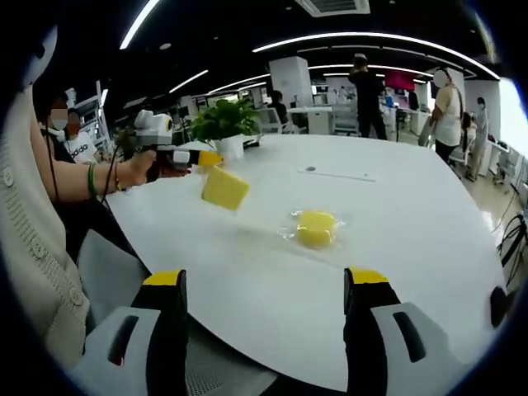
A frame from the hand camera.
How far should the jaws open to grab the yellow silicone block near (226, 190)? about 82 millimeters
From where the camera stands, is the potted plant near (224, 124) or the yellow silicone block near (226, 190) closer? the yellow silicone block
